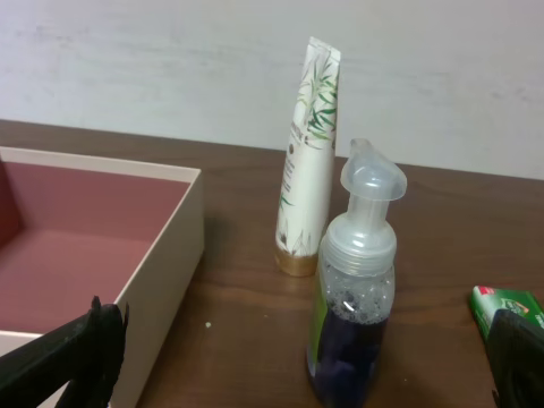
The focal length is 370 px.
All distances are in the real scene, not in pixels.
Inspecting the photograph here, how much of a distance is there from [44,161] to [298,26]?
37.3 centimetres

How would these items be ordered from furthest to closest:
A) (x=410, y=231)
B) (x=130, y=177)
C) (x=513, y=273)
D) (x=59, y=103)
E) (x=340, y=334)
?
(x=59, y=103) → (x=410, y=231) → (x=513, y=273) → (x=130, y=177) → (x=340, y=334)

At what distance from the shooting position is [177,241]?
0.289m

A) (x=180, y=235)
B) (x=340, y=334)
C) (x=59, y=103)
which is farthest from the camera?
(x=59, y=103)

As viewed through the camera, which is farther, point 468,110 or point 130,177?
point 468,110

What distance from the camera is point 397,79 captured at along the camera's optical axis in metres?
0.547

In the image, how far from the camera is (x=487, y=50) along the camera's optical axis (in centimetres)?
51.0

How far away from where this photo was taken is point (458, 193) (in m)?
0.529

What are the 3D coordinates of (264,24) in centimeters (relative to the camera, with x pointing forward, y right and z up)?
(53.3, -1.0, 26.0)

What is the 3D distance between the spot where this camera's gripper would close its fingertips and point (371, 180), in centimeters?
11.0

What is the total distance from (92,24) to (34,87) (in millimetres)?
155

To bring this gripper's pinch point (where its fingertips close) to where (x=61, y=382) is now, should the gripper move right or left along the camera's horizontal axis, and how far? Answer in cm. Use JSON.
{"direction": "left", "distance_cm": 5.0}

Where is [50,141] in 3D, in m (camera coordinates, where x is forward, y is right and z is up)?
(0.596, -0.340, 0.097)

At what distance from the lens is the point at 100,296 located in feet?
1.069

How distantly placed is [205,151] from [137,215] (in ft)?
0.818

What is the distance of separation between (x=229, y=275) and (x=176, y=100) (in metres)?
0.359

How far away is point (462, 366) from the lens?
11.02 inches

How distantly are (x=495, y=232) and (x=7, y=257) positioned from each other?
0.536 metres

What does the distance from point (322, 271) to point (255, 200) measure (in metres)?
0.274

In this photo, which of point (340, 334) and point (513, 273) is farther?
point (513, 273)

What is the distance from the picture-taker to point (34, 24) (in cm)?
57.0

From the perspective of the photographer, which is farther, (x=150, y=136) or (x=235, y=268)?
(x=150, y=136)

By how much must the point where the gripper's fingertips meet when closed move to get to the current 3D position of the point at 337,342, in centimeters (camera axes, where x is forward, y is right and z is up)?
(11.7, 3.0, -4.7)

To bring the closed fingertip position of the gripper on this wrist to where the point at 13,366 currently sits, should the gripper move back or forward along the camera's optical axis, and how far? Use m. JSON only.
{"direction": "back", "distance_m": 0.028}

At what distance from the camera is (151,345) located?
0.260m

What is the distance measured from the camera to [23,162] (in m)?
0.354

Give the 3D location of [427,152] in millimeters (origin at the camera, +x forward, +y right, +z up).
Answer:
(598, 263, 87)
